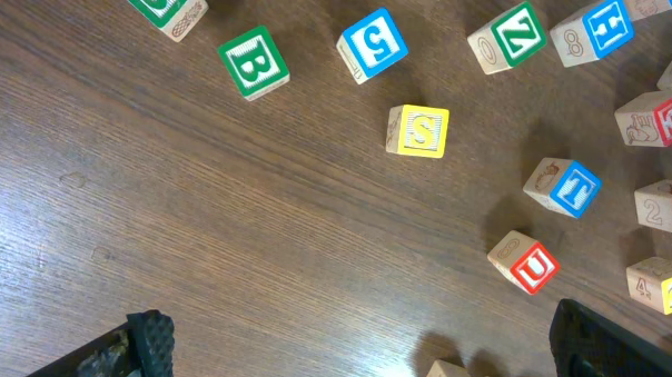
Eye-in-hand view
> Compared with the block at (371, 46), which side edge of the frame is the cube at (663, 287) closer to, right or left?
right
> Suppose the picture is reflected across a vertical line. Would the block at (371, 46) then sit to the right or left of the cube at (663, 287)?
right
